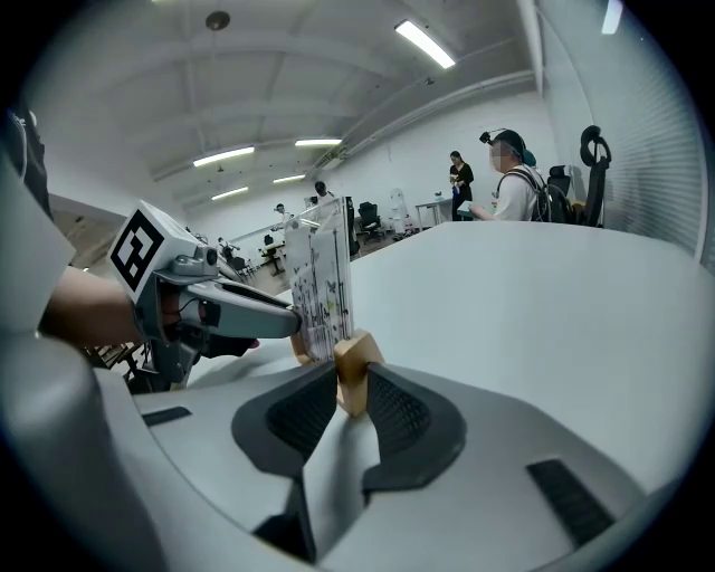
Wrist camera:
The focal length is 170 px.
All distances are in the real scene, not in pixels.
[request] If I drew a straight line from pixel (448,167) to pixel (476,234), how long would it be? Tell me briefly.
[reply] Looks like 4.01 metres.
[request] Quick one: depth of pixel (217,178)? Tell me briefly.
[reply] Looks like 3.92 metres.
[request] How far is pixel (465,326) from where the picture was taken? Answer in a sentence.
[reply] That's 0.17 metres.
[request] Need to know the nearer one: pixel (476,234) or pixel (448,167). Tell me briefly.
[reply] Pixel (476,234), it seems.
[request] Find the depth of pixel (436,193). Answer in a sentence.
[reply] It's 3.46 metres away.
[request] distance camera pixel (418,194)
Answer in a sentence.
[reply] The depth is 3.97 metres.
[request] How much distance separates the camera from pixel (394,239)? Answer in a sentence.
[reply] I'd say 4.04 metres.
